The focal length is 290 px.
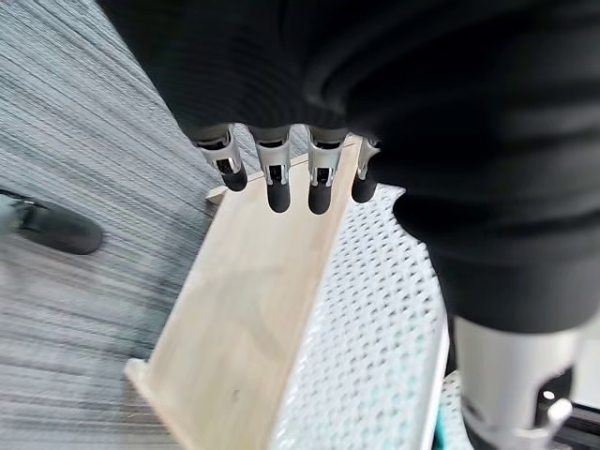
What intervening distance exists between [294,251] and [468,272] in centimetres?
28.3

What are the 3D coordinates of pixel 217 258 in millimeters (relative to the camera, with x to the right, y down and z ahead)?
(-135, 25, 450)

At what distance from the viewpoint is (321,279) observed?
0.30m

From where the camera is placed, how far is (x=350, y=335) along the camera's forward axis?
252 mm

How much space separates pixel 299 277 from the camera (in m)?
0.32

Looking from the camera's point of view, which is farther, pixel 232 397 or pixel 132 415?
pixel 132 415

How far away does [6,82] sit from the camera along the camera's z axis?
38.4 cm

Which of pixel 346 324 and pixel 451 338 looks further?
pixel 346 324

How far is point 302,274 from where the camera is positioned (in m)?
0.32

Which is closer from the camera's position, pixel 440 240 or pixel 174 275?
pixel 440 240

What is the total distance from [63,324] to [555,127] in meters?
0.57

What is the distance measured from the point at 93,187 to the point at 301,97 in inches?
20.04

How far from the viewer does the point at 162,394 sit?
39.6 cm

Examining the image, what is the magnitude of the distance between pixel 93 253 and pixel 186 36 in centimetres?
50.5

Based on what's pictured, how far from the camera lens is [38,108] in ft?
1.34

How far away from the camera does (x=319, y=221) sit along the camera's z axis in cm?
33.5

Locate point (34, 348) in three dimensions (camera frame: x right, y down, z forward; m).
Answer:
(-0.382, 0.149, 0.412)

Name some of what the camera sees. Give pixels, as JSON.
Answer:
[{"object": "basket wall", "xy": [375, 320]}]
